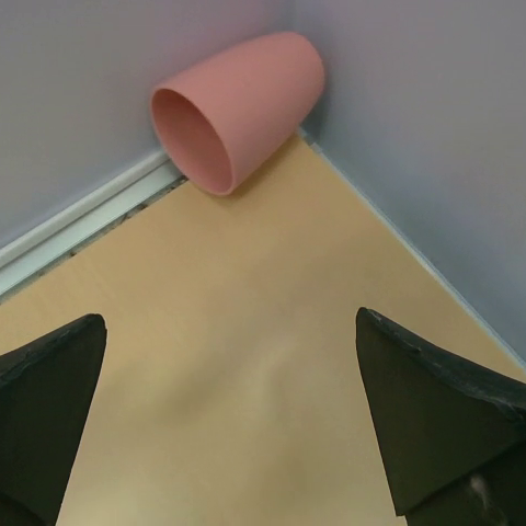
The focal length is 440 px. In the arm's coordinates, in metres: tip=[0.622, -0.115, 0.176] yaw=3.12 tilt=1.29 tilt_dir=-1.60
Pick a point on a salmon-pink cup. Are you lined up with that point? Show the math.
Salmon-pink cup: pixel (224, 114)
Going straight down, the gripper lands at: (232, 383)
Gap right in the image ≈ -0.005 m
Gap up in the image ≈ 0.145 m
Image right, in the arm's axes = (cos(yaw), sin(yaw)) = (cos(3.12), sin(3.12)) = (-1.000, 0.022)
Image up, in the arm's axes = (-sin(yaw), cos(yaw)) = (-0.022, -1.000)
Move = gap right × image right + gap up × image up = -0.005 × (-1.000, 0.022) + 0.145 × (-0.022, -1.000) = (0.002, -0.145) m
Target = tip + move = (0.622, -0.115) + (0.002, -0.145) = (0.624, -0.260) m
Length of the move = √(0.002² + (-0.145)²) = 0.145 m
Lined up (within 0.02 m)? 0.145 ≥ 0.02, so no
